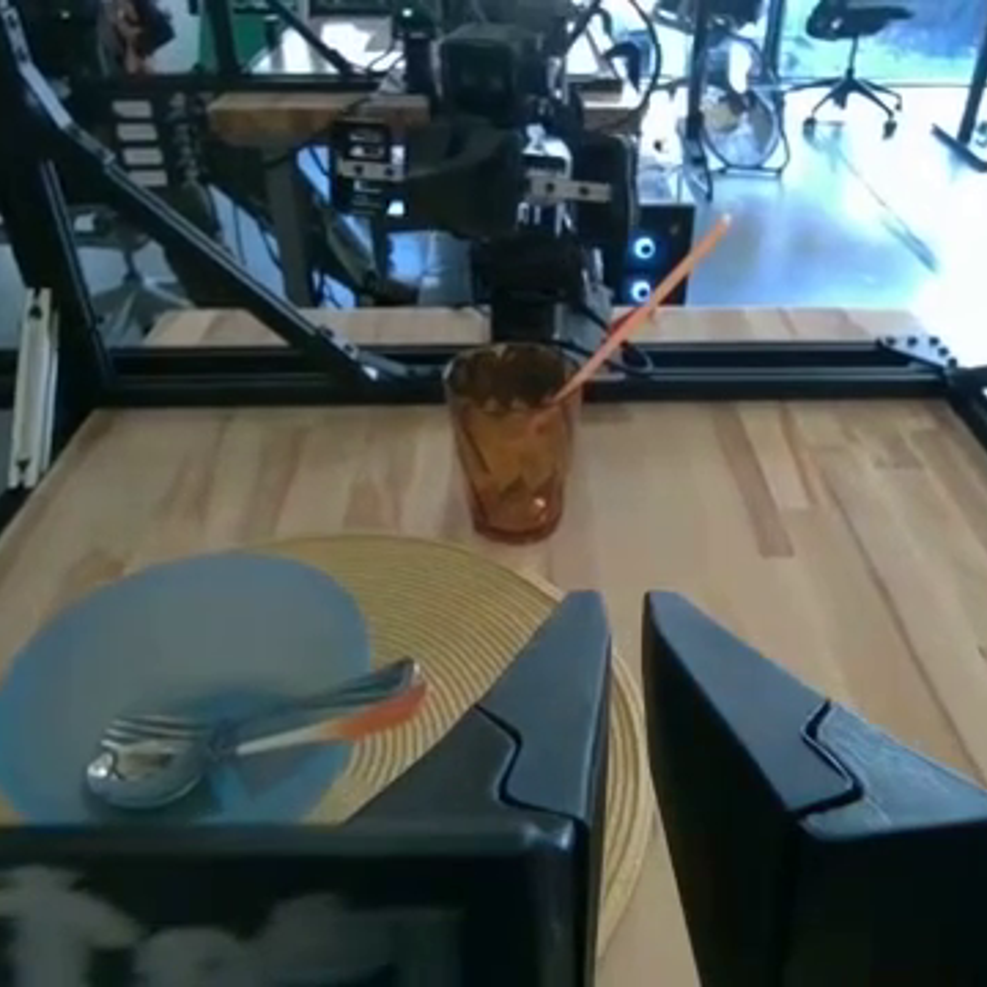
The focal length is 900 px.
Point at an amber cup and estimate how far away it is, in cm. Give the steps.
Location: (503, 379)
Opposite edges: (502, 342), (538, 539)
Apparent size = √((538 − 502)² + (539 − 342)²) = 200 px
True size ≈ 13.0 cm
Distance from the camera = focal length × true size ÷ apparent size = 900 × 13.0 ÷ 200 = 58.5 cm
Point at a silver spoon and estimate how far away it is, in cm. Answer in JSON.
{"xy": [163, 752], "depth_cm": 43.6}
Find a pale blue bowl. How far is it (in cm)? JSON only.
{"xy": [223, 631], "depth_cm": 47.8}
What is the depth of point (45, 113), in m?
0.60
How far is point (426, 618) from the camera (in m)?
0.54
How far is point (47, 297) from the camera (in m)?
0.67
